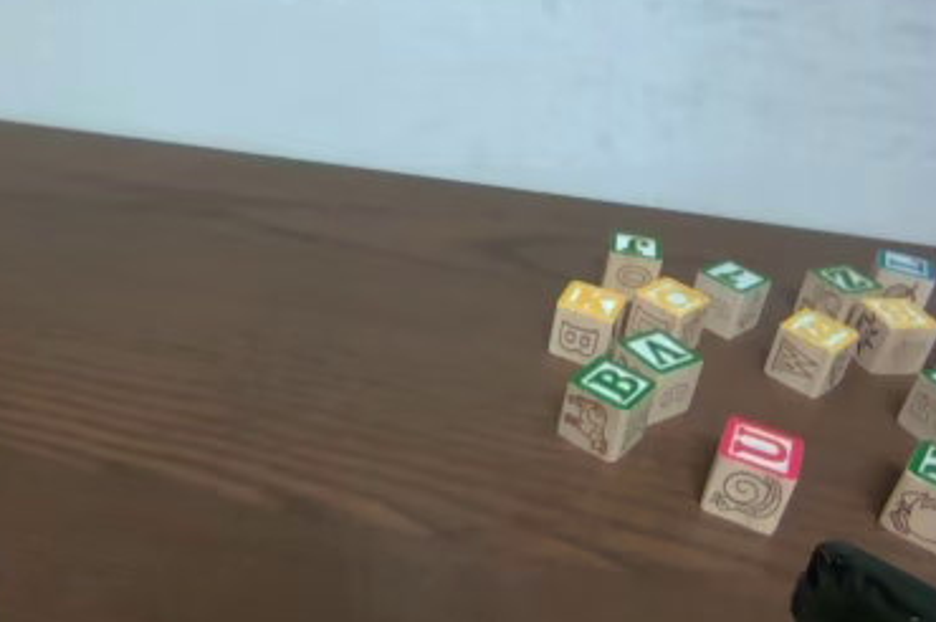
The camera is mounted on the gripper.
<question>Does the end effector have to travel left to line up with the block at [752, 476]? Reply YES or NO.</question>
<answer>NO</answer>
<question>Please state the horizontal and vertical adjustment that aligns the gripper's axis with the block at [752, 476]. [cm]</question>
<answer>right: 14.5 cm; down: 13.3 cm</answer>
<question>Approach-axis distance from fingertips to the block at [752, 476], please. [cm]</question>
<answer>18.9 cm</answer>
